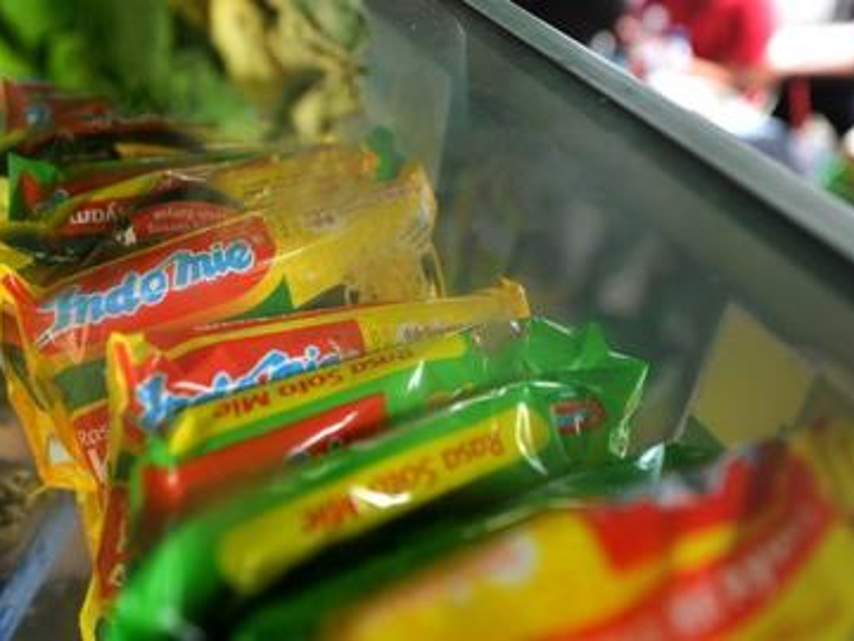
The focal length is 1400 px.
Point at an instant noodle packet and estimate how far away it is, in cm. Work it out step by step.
Position in the image: (368, 409)
Edges: (136, 466), (639, 362)
Size in pixels = sqrt((639 - 136)^2 + (466 - 362)^2) = 514 px
Actual size: about 12.3 cm
Distance from the camera = focal length * actual size / size in pixels = 1400 * 12.3 / 514 = 33.5 cm
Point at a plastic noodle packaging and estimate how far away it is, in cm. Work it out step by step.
Position in the image: (205, 293)
Edges: (5, 369), (432, 212)
Size in pixels = sqrt((432 - 5)^2 + (369 - 212)^2) = 455 px
Actual size: about 12.7 cm
Distance from the camera = focal length * actual size / size in pixels = 1400 * 12.7 / 455 = 39.1 cm
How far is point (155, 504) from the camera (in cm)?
30.2
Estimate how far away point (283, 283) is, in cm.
40.2
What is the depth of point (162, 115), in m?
0.51
